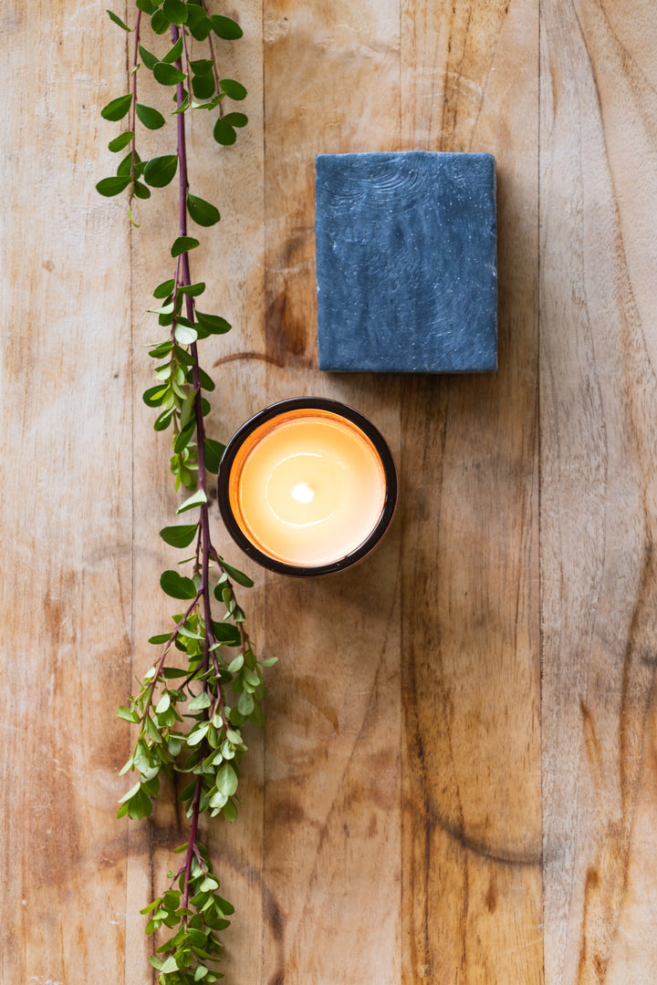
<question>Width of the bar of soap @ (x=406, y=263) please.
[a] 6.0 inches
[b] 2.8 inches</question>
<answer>b</answer>
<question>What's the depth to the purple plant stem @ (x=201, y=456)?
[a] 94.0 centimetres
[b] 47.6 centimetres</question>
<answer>b</answer>
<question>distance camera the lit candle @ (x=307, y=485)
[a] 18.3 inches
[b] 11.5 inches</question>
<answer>a</answer>
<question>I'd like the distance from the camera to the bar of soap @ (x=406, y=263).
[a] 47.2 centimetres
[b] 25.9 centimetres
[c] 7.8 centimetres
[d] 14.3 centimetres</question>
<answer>a</answer>
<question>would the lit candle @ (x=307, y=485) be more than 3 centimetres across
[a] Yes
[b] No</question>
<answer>a</answer>
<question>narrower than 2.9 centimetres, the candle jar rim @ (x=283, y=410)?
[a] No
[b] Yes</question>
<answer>a</answer>
